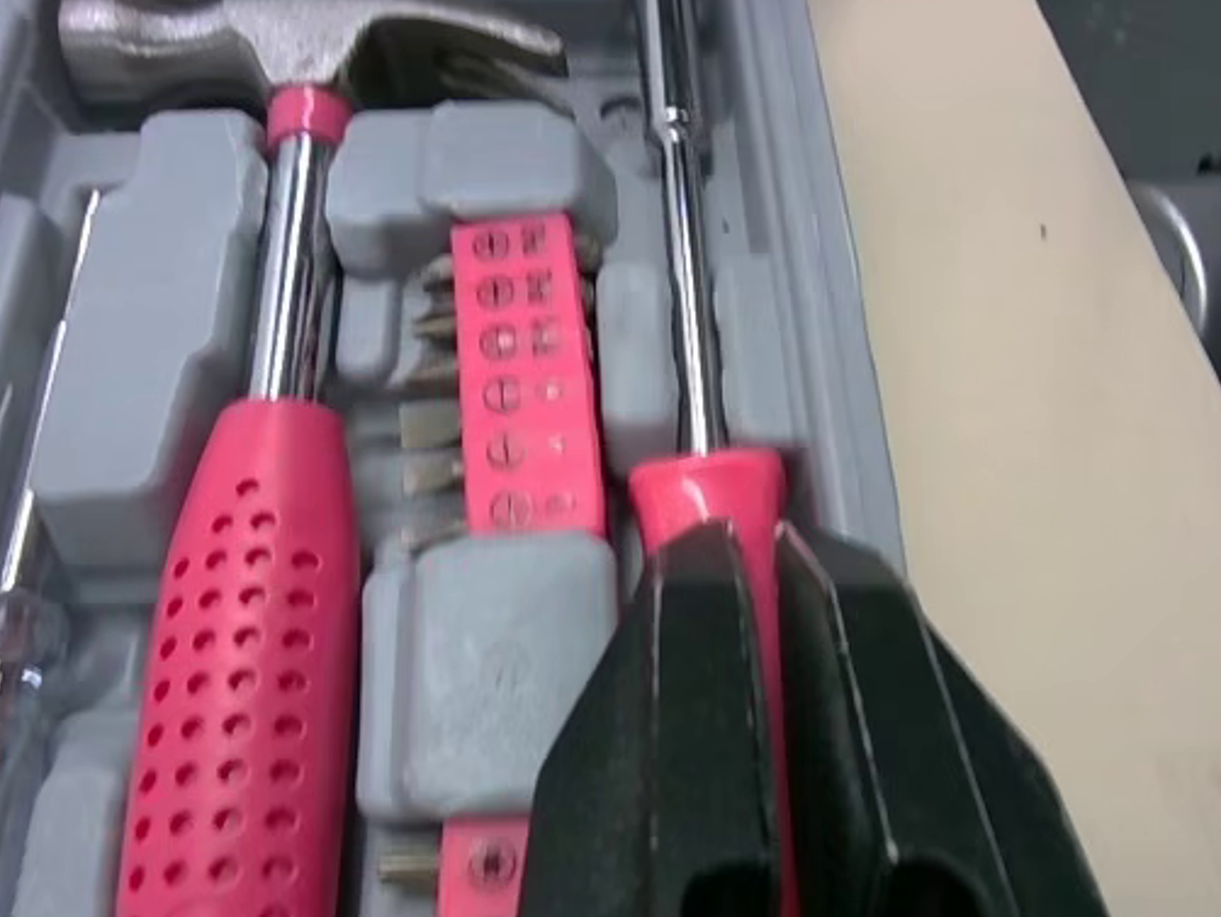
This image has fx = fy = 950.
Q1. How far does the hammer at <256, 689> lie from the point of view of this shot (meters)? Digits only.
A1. 0.096

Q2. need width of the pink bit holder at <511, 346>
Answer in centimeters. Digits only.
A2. 1.6

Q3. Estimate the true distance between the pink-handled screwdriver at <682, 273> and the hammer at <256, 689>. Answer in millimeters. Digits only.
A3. 70

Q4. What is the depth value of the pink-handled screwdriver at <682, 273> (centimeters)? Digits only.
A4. 12.1

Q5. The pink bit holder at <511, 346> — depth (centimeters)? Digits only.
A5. 11.2

